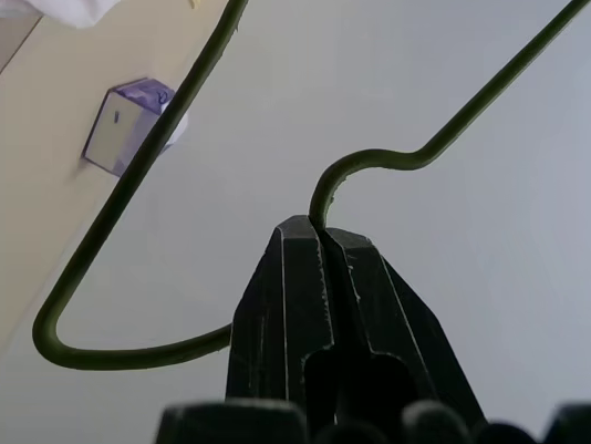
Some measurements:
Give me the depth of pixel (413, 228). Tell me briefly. Pixel (413, 228) appears at a camera distance of 0.621 m.
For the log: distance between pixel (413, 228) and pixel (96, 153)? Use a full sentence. The segment joining pixel (413, 228) and pixel (96, 153) has a length of 0.420 m.
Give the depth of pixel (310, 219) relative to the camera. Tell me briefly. Pixel (310, 219) appears at a camera distance of 0.096 m.
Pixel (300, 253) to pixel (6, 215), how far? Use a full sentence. The real-world distance between pixel (300, 253) and pixel (6, 215) is approximately 0.445 m.
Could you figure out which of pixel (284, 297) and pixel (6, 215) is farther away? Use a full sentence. In terms of distance to the camera, between pixel (284, 297) and pixel (6, 215) the larger belongs to pixel (6, 215).
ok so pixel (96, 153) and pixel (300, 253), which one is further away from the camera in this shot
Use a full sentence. Of pixel (96, 153) and pixel (300, 253), the more distant from the viewpoint is pixel (96, 153).
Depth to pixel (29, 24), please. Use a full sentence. Relative to the camera, pixel (29, 24) sits at a depth of 0.291 m.
